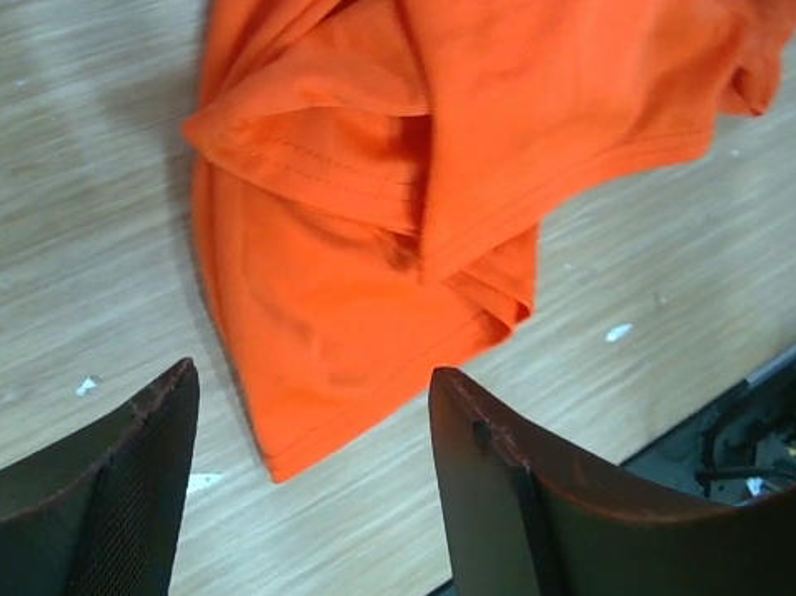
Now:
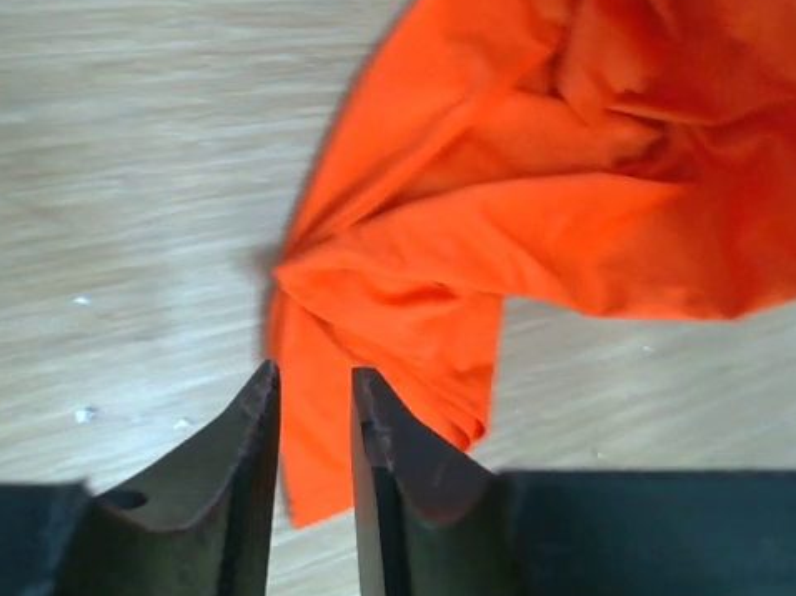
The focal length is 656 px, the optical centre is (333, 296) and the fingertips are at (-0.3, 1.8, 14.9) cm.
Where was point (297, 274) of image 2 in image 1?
[228, 129]
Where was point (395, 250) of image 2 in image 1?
[392, 59]
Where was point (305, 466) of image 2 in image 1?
[283, 408]
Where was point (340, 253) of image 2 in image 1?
[301, 81]
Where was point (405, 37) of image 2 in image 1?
out of view
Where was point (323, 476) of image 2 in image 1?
[310, 416]
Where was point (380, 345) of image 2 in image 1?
[376, 221]
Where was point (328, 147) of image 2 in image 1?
out of view
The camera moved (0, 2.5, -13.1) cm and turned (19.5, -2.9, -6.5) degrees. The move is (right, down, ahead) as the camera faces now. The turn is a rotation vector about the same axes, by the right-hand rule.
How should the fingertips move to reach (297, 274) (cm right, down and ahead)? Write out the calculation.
Match in image 1: (228, 129)
Lens distortion: small
Corrected for the turn = (228, 129) rotated by (-19.5, 2.9, 6.5) degrees = (271, 347)
Parallax in y = 347 - 274 = 73 px
Pixels from centre = 347 - 296 = 51 px
Depth = (focal length * move down - pixels from centre * move ahead) / parallax = (656 * 2.5 - 51 * (-13.1)) / 73 = (1640 - (-668.1)) / 73 = 2308.1 / 73 = 31.6 cm
Right of the camera = (x - centre x) * depth / focal length = (297 - 333) * 31.6 / 656 = -1.7 cm
Down from the camera = (y - centre y) * depth / focal length = (274 - 296) * 31.6 / 656 = -1.1 cm
Offset = (right, down, depth) - fingertips = (-1.7, -1.1, 31.6) - (-0.3, 1.8, 14.9) = (-1.4, -2.9, 16.7) cm
Between the fingers? no
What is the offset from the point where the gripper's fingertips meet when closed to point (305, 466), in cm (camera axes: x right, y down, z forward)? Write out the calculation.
Match in image 1: (283, 408)
Lens distortion: small
Corrected for the turn = (283, 408) rotated by (-19.5, 2.9, 6.5) degrees = (285, 655)
Parallax in y = 655 - 466 = 189 px
Pixels from centre = 655 - 296 = 359 px
Depth = (focal length * move down - pixels from centre * move ahead) / parallax = (656 * 2.5 - 359 * (-13.1)) / 189 = (1640 - (-4702.9)) / 189 = 6342.9 / 189 = 33.6 cm
Right of the camera = (x - centre x) * depth / focal length = (305 - 333) * 33.6 / 656 = -1.4 cm
Down from the camera = (y - centre y) * depth / focal length = (466 - 296) * 33.6 / 656 = 8.7 cm
Offset = (right, down, depth) - fingertips = (-1.4, 8.7, 33.6) - (-0.3, 1.8, 14.9) = (-1.1, 6.9, 18.7) cm
Between the fingers? no
